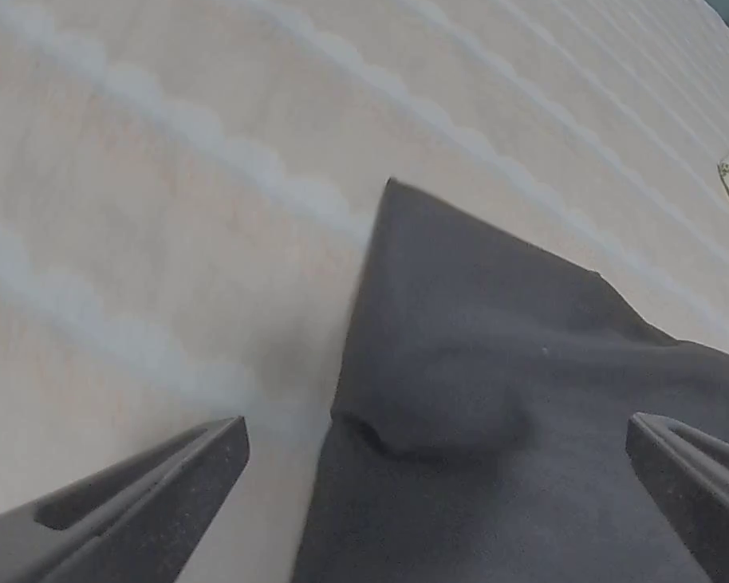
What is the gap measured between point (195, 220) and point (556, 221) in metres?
0.182

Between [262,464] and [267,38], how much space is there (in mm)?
172

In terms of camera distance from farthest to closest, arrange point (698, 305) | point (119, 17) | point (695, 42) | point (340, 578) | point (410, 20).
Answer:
point (695, 42), point (698, 305), point (410, 20), point (119, 17), point (340, 578)

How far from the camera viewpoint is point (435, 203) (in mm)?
168

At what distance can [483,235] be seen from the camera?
17.1cm

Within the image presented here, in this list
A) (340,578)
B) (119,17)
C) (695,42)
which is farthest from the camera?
(695,42)

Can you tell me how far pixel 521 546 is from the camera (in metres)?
0.140

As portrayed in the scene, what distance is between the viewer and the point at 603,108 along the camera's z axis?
0.270 m

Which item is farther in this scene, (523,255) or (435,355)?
(523,255)

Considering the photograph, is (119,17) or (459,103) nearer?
(119,17)

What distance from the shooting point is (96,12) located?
0.135m

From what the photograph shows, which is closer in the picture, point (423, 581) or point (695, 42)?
point (423, 581)

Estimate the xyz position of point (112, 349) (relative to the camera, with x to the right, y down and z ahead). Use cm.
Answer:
(-7.8, 2.0, 12.2)

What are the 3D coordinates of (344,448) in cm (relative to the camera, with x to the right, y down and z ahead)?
(-0.7, 5.0, 13.0)

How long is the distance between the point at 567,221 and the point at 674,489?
7.08 inches

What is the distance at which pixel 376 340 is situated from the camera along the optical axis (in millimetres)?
142

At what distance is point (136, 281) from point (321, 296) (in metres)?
0.063

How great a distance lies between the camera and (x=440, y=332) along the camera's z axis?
151 mm

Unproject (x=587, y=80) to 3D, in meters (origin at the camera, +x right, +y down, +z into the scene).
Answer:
(0.176, -0.167, 0.271)

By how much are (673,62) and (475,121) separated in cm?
44.7

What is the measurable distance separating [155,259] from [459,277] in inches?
4.34

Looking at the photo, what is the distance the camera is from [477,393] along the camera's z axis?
0.487ft

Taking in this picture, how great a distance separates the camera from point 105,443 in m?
0.114
